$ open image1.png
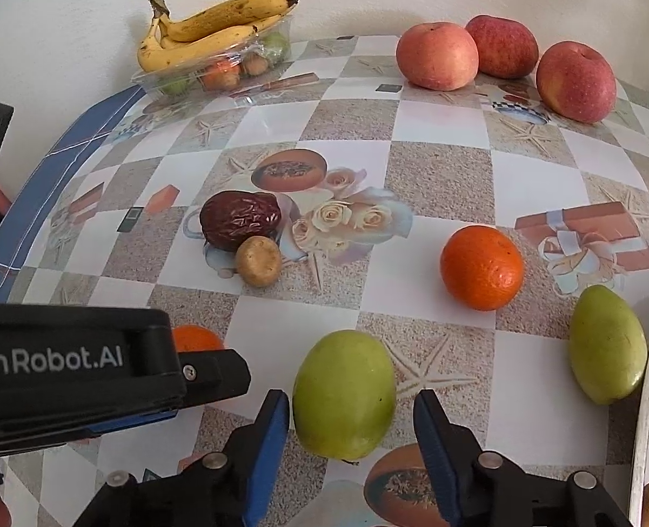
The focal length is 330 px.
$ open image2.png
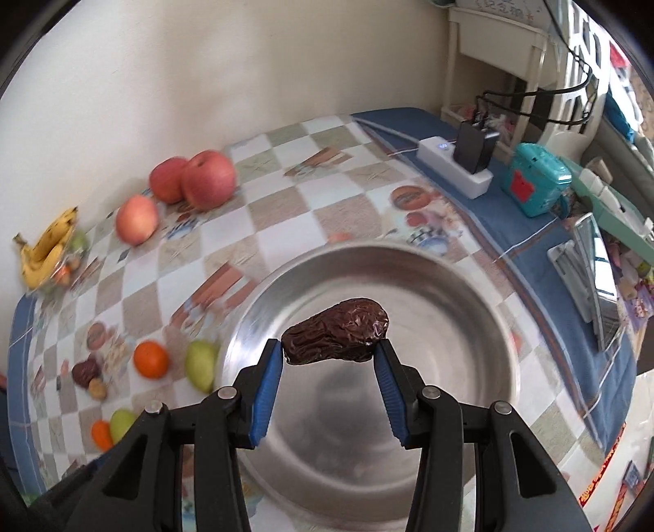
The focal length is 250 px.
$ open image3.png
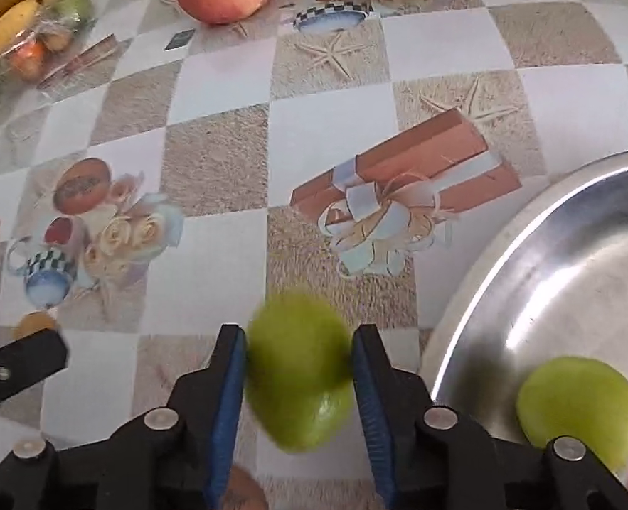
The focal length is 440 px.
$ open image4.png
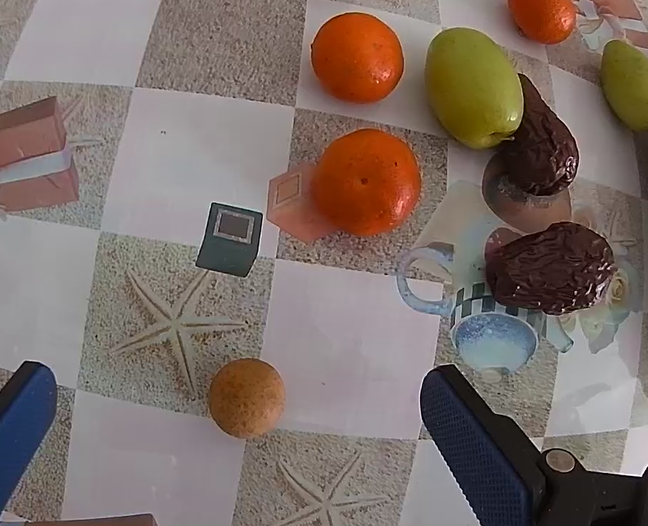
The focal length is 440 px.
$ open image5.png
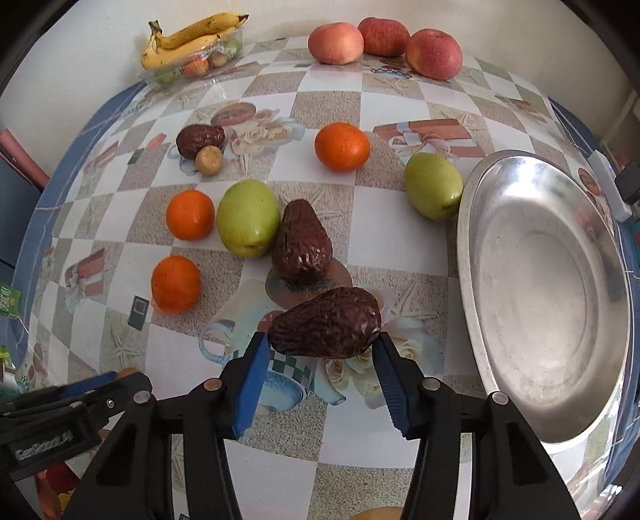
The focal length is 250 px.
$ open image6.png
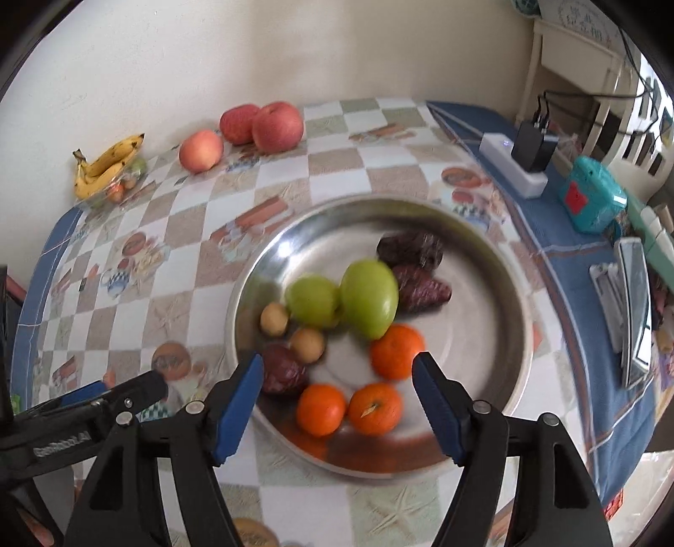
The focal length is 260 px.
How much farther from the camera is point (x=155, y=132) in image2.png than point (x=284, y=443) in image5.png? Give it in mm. 182
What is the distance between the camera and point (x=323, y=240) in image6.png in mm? 234
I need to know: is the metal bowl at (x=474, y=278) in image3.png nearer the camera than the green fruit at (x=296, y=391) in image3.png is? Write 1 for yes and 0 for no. 0
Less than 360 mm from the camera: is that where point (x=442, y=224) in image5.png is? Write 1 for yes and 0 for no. 1
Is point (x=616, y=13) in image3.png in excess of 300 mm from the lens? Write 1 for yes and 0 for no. 0
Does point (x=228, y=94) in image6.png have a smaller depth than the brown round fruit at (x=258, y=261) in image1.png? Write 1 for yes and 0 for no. 0
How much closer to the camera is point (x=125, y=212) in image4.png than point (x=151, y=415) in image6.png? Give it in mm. 27
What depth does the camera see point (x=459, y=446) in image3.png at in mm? 72
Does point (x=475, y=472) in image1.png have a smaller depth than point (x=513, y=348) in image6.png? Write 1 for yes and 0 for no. 1
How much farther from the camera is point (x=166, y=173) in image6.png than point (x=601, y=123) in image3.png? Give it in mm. 195
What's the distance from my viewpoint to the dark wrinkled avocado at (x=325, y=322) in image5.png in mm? 104
